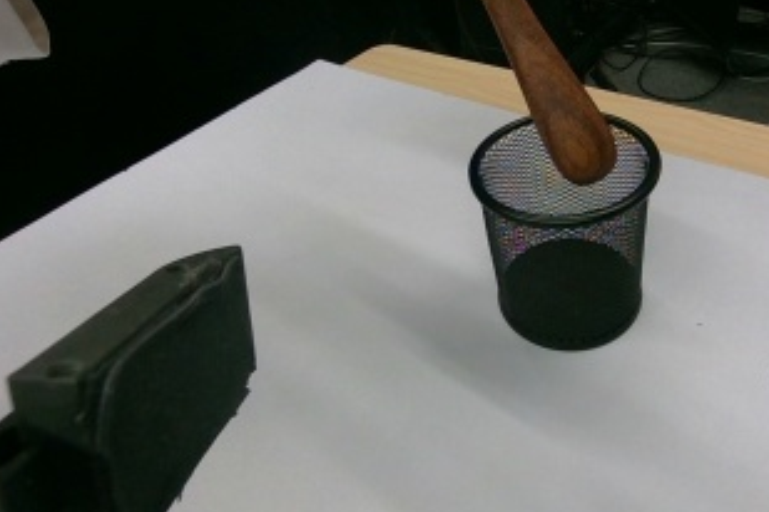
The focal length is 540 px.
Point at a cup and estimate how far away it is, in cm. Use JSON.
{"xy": [566, 227], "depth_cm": 22.8}
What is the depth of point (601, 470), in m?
0.244
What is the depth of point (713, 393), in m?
0.262
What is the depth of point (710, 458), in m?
0.240
